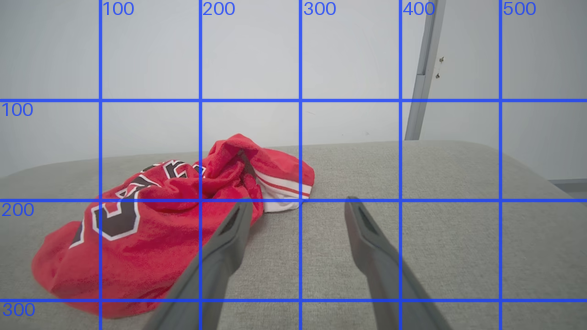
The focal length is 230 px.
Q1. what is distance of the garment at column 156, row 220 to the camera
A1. 6.7 inches

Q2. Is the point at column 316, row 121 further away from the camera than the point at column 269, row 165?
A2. Yes

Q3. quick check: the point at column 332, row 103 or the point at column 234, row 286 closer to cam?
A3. The point at column 234, row 286

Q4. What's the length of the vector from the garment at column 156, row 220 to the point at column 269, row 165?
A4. 4.4 inches

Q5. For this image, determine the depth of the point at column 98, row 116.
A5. 22.7 inches

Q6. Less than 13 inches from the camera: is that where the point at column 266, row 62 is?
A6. No

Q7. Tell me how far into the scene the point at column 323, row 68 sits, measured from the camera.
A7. 20.4 inches

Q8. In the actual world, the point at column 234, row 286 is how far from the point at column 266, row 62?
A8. 18.3 inches

